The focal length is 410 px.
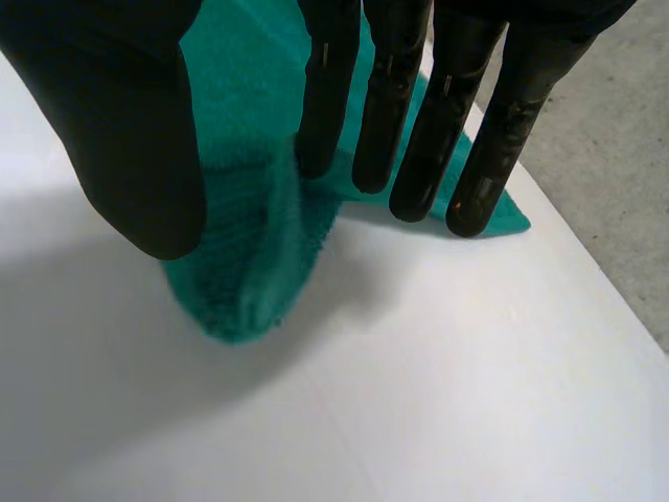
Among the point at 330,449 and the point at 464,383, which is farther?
the point at 464,383

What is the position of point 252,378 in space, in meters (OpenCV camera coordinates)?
(-0.025, 0.041, 0.130)

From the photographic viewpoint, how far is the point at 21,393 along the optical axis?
0.094 meters

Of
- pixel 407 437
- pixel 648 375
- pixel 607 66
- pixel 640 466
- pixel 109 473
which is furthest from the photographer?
pixel 607 66

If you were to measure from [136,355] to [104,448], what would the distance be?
24 millimetres

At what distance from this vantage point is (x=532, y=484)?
19.3cm

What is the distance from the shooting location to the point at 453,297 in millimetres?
238

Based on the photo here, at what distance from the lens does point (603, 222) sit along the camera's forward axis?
1.779 feet

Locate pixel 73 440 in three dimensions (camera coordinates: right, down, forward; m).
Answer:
(-0.059, 0.045, 0.094)

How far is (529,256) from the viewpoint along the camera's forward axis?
366 mm

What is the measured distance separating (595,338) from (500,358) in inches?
7.59

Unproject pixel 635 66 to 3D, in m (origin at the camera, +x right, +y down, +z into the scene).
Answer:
(0.365, -0.217, 0.489)

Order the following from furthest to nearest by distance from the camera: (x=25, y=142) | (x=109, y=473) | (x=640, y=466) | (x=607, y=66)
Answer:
(x=607, y=66) → (x=640, y=466) → (x=25, y=142) → (x=109, y=473)

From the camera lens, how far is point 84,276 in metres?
0.115

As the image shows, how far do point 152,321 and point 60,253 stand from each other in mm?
31

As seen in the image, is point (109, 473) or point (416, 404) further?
point (416, 404)

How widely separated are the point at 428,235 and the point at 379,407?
0.129 metres

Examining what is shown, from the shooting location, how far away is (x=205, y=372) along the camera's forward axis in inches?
4.79

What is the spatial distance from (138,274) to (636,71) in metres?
0.602

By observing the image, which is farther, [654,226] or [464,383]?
[654,226]

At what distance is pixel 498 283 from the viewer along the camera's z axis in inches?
11.31

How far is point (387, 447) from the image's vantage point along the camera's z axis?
0.491 ft

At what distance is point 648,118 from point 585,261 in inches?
7.32
